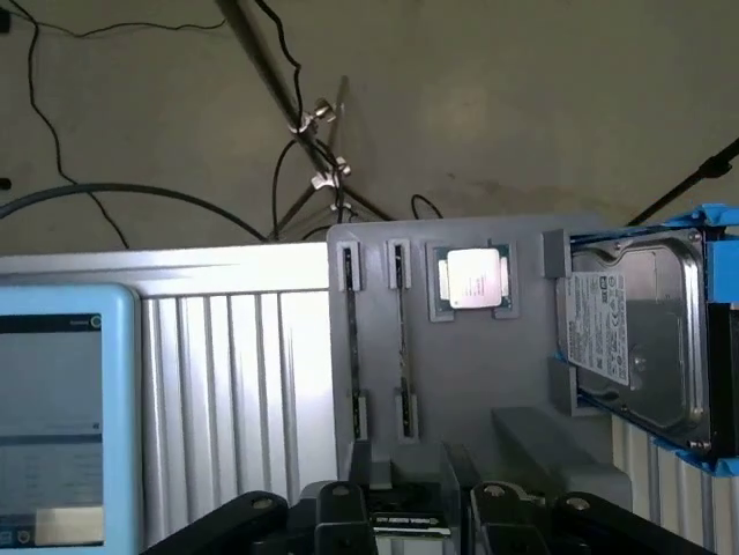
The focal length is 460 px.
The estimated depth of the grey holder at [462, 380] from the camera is 34.0 centimeters.
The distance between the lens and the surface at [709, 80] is 117.6 centimeters.
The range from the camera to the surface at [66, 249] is 119.4 centimeters.
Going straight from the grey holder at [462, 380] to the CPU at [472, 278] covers 7.8 centimeters.
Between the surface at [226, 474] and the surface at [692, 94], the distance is 142.0 centimeters.
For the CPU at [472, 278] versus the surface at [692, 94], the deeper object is the surface at [692, 94].
